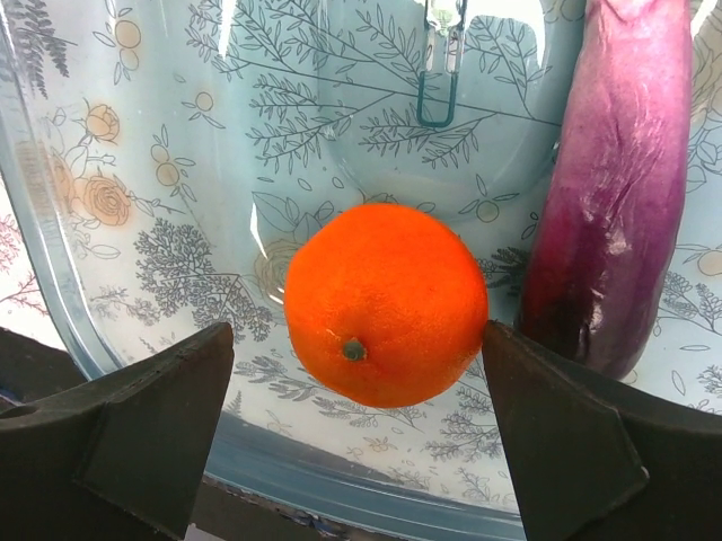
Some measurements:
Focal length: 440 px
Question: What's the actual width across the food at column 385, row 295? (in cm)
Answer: That'd be about 6.8 cm.

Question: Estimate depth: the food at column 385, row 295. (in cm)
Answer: 13.4 cm, roughly.

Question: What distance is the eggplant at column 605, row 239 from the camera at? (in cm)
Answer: It's roughly 13.7 cm from the lens.

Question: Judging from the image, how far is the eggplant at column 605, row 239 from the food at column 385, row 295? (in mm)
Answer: Estimated: 71 mm.

